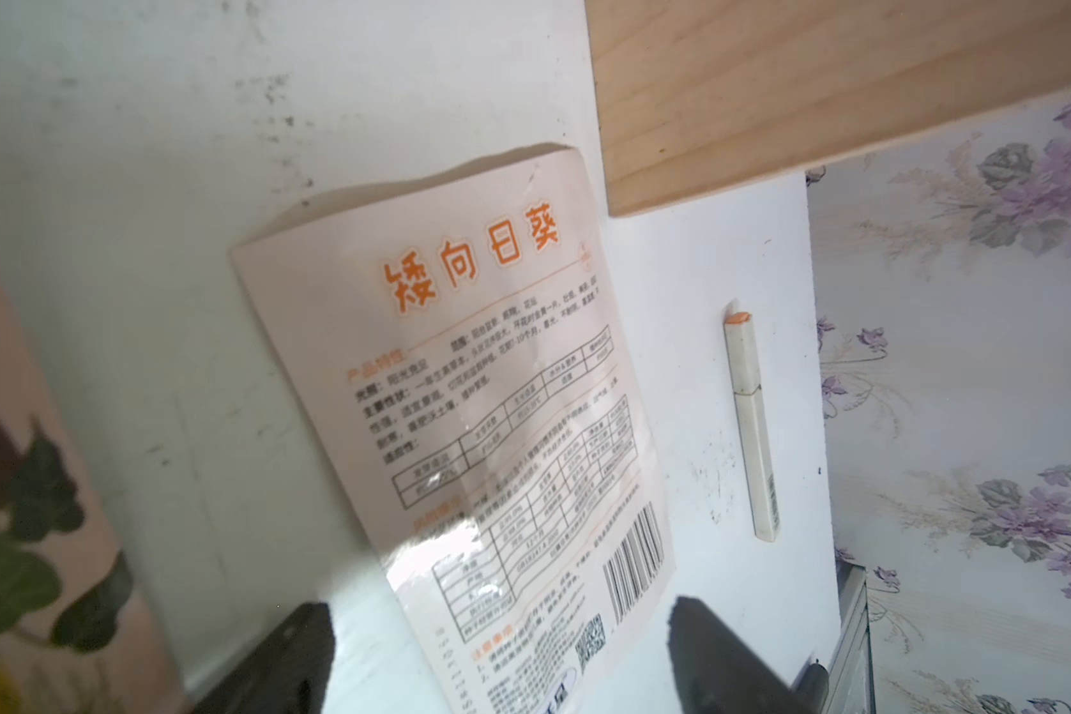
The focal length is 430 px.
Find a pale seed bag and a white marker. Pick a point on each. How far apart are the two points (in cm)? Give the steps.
Pale seed bag: at (497, 397), depth ≈ 12.8 cm
White marker: at (753, 430), depth ≈ 23.1 cm
Gap across the image ≈ 13.7 cm
Depth gap = 23.1 - 12.8 = 10.3 cm
Distance = √(gap across the image² + depth gap²) = √(13.7² + 10.3²) = 17.1 cm
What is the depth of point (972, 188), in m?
0.29
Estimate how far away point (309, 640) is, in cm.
8.2
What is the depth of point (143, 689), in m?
0.08
